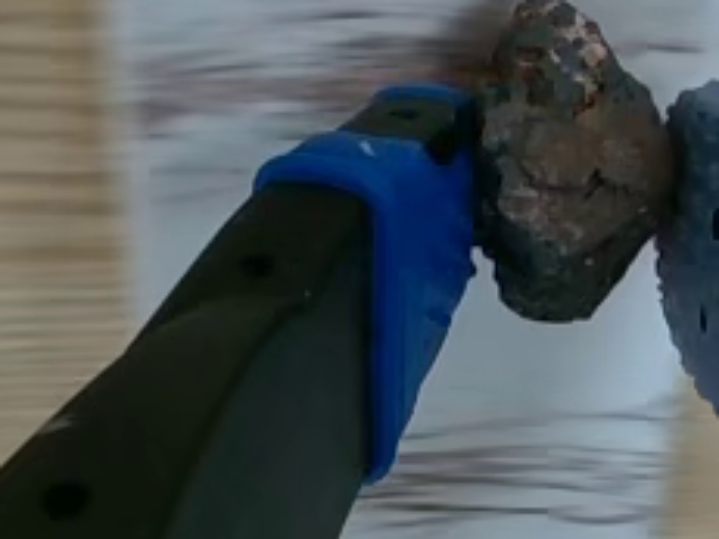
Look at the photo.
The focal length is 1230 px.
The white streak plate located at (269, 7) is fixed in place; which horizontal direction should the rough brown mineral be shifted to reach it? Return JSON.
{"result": "left"}
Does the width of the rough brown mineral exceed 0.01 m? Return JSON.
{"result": true}
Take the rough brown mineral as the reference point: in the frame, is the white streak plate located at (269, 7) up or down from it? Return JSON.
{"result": "up"}
